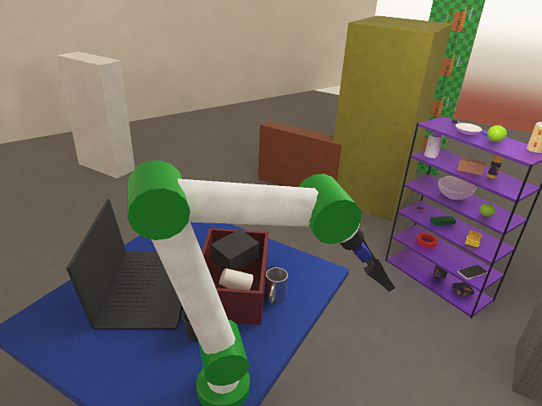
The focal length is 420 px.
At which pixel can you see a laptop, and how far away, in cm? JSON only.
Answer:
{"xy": [121, 282], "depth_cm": 132.3}

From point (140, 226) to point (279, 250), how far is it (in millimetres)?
887

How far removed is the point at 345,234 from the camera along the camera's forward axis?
803 mm

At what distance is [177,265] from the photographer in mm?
760

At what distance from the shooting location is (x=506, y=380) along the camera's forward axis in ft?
6.047

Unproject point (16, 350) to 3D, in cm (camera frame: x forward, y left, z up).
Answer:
(109.9, 66.4, -38.5)

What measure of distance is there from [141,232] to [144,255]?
2.640 feet

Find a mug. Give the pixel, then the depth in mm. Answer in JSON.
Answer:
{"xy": [274, 288], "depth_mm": 1257}

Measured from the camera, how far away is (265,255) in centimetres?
129.8

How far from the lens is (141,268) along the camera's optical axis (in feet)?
4.539

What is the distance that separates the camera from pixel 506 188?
190.6 centimetres

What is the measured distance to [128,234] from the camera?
8.702 ft

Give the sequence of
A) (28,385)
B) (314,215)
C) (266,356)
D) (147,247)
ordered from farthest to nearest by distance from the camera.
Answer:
(28,385) → (147,247) → (266,356) → (314,215)

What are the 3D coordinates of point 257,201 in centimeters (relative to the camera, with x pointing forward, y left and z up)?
(74.2, 2.3, 0.2)

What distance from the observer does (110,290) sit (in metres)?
1.290

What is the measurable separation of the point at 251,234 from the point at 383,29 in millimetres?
1677

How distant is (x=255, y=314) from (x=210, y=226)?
535 millimetres

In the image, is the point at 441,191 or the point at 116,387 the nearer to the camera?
the point at 116,387

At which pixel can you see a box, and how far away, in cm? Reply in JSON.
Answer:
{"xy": [235, 250], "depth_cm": 128.3}

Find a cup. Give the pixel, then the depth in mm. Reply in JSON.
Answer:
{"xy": [235, 280], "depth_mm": 1217}

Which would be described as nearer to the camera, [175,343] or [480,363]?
[175,343]
